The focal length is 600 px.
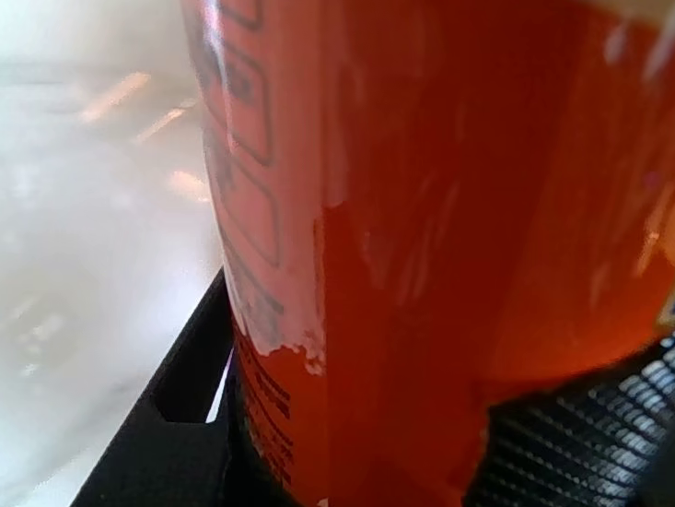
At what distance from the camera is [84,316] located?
1.185 feet

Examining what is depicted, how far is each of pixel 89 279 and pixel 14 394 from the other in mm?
81

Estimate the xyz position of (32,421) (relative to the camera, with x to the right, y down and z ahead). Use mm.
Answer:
(-186, 103, 365)

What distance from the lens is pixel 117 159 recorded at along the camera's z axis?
1.141 ft

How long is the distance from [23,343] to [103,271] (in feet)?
0.20

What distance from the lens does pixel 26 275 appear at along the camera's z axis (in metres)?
0.34

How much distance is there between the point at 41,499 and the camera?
384 millimetres

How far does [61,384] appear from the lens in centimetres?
36.7

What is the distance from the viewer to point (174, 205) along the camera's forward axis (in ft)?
1.22

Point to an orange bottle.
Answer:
(452,212)

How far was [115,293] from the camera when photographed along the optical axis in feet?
1.21

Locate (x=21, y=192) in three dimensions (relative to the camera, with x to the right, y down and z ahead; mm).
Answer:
(-168, -33, 323)

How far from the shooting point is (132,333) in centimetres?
38.2
